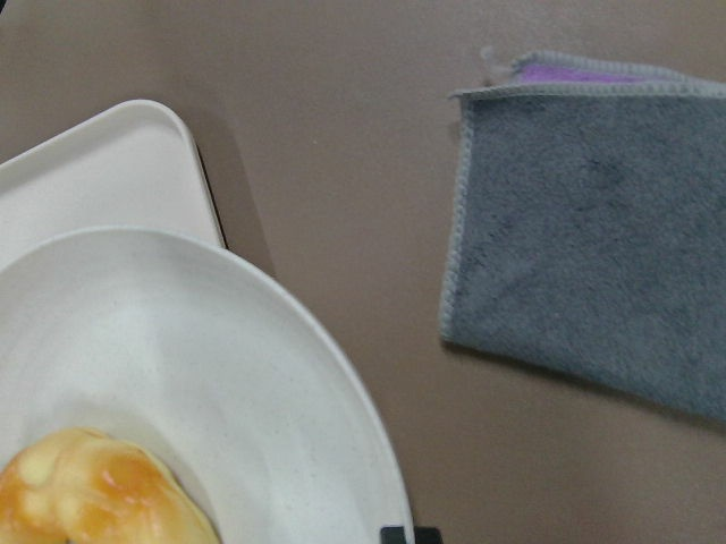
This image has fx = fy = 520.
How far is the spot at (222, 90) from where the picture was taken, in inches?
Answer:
10.7 in.
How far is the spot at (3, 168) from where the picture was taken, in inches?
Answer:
11.3 in.
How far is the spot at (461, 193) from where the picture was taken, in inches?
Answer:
9.2 in.
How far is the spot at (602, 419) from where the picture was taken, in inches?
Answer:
8.4 in.
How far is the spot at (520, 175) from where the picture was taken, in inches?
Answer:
8.9 in.
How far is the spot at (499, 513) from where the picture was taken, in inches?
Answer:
8.7 in.
